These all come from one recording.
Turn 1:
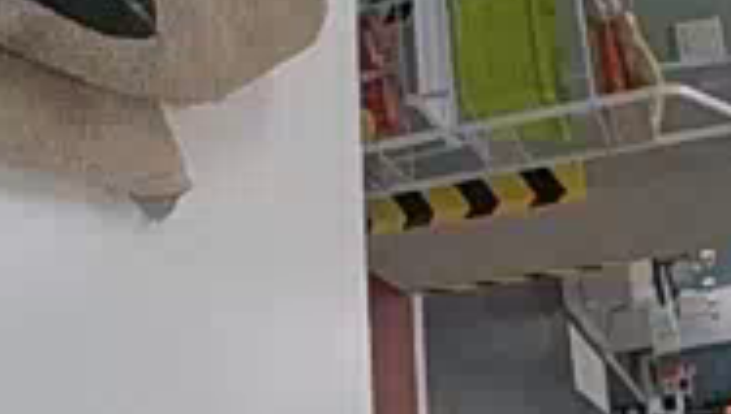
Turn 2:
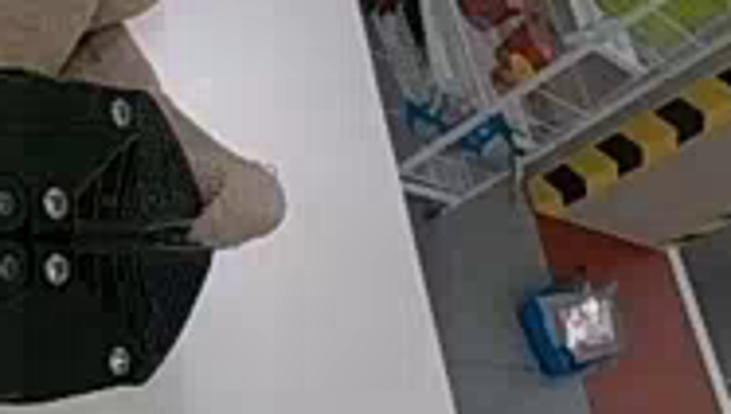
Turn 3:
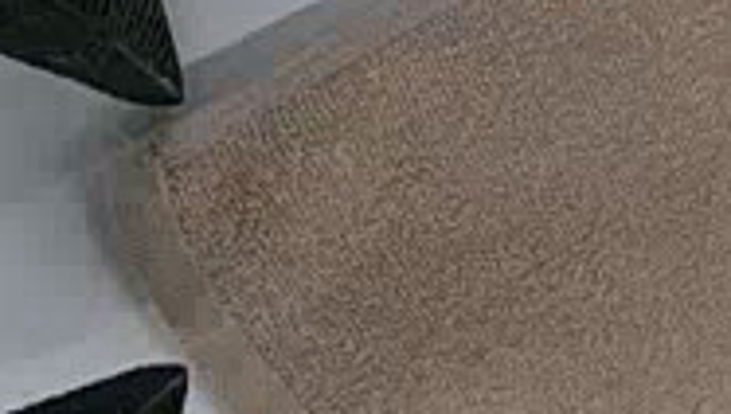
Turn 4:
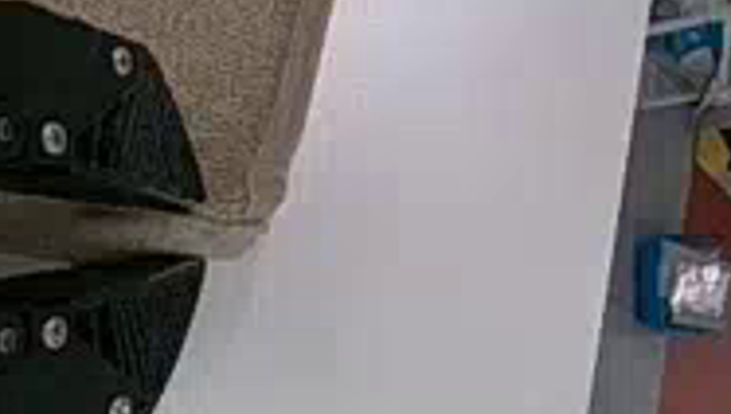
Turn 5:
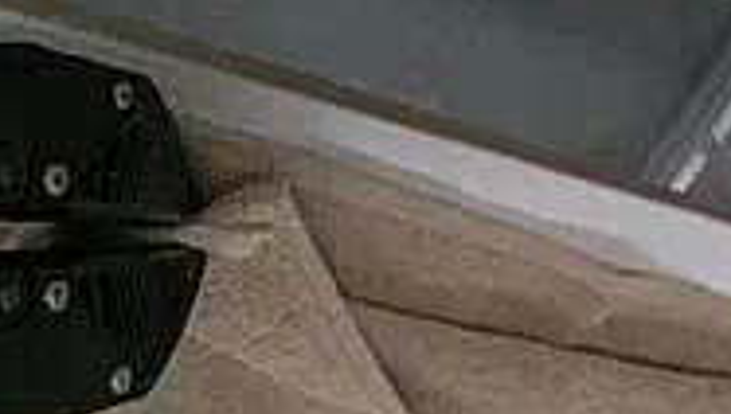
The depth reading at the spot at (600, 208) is 26.8 cm.
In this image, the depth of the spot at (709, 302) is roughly 31.0 cm.
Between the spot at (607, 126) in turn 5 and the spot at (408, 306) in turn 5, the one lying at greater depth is the spot at (607, 126) in turn 5.
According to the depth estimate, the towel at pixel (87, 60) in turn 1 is 34.4 cm from the camera.
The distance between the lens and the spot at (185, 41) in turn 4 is 22.9 cm.
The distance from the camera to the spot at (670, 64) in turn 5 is 111.3 cm.
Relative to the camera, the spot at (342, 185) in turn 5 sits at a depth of 24.6 cm.
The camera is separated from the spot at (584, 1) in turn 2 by 202.2 cm.
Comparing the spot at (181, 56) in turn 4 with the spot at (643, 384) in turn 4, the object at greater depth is the spot at (643, 384) in turn 4.
